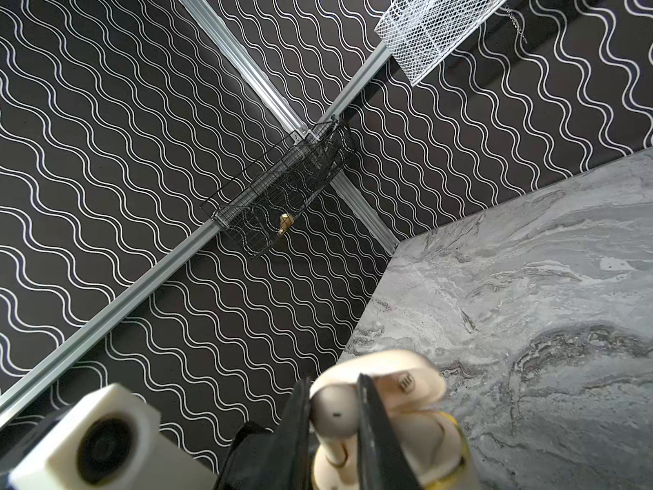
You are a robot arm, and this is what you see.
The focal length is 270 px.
**Find the distance between pixel (106, 262) and the camera.**
About 19.4 inches.

**How do pixel (367, 350) and pixel (550, 461) compare, which is closer to the camera?**
Pixel (550, 461).

**Say the depth of pixel (651, 259).**
About 11.7 inches.

**Which is closest to the camera between pixel (9, 47) and pixel (327, 396)?**
Pixel (327, 396).

**If I'm looking through this camera, how far away is pixel (645, 203)?**
About 13.7 inches.

**How far would I have to move to get from pixel (106, 262) to pixel (327, 396) in a straight line?**
About 22.3 inches.

